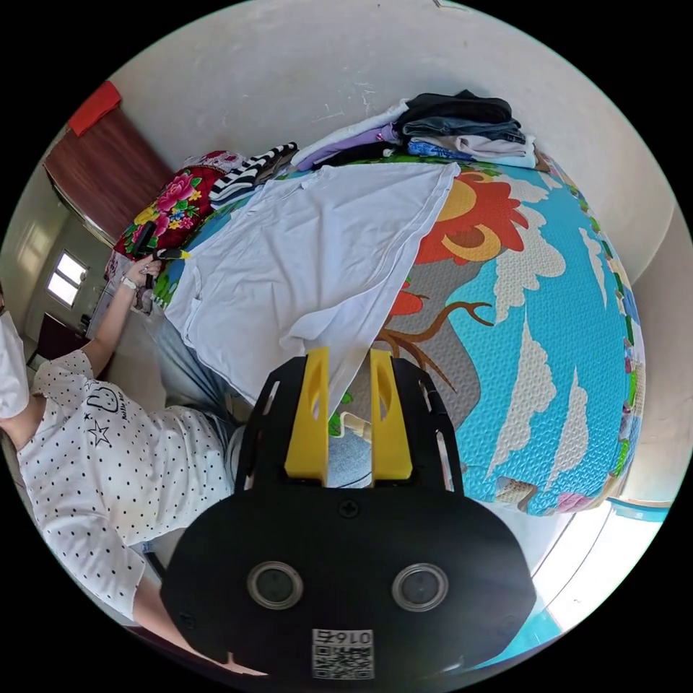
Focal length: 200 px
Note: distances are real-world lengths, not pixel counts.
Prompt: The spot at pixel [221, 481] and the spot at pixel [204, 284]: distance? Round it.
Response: roughly 59 centimeters

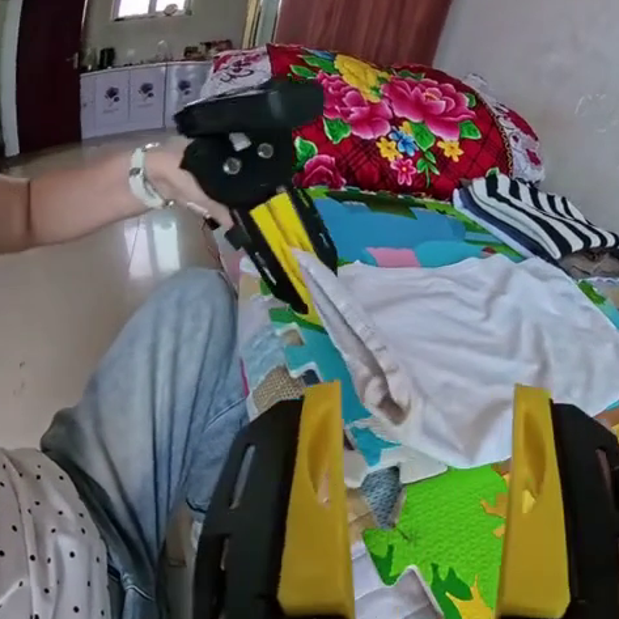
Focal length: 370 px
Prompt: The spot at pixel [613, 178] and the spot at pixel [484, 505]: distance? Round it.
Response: roughly 128 centimeters

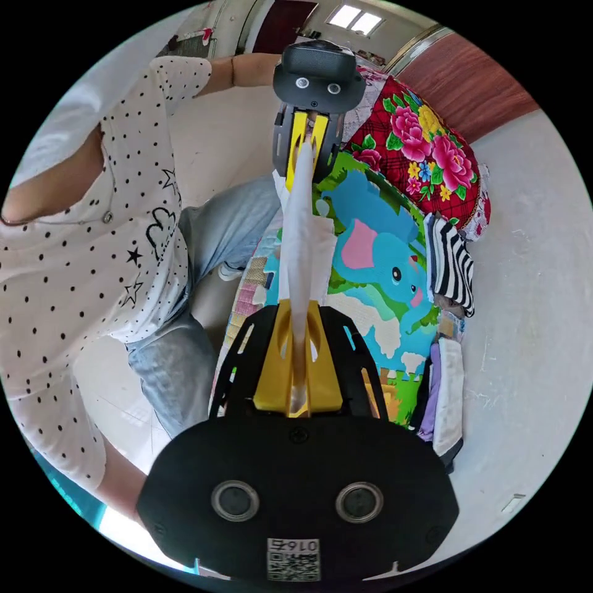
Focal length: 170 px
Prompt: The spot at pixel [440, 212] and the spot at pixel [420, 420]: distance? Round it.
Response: roughly 101 centimeters

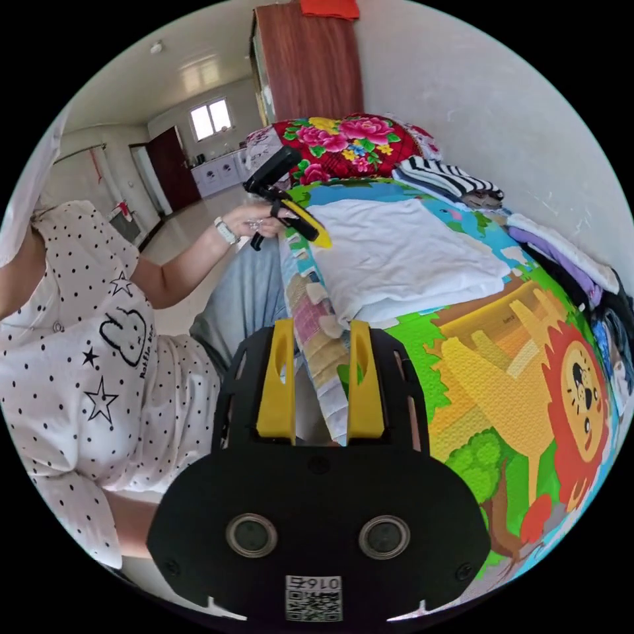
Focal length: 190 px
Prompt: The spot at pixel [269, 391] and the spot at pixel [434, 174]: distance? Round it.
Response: roughly 97 centimeters

